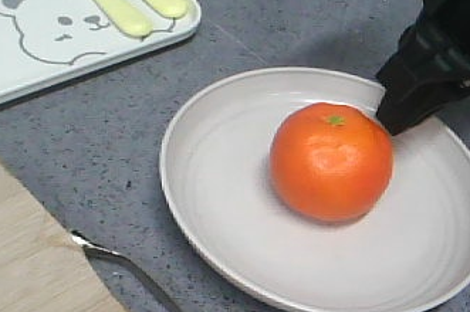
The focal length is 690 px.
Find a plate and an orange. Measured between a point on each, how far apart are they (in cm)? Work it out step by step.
Plate: pixel (392, 264), depth ≈ 40.8 cm
Orange: pixel (332, 155), depth ≈ 38.5 cm
Offset across the image ≈ 7.2 cm
Depth offset = 40.8 - 38.5 = 2.3 cm
Straight-line distance = sqrt(offset across the image^2 + depth offset^2) = sqrt(7.2^2 + 2.3^2) = 7.6 cm
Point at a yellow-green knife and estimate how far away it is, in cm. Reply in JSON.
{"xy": [134, 23], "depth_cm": 49.0}
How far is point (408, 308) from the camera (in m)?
0.370
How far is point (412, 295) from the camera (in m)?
0.390
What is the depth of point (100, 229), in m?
0.380
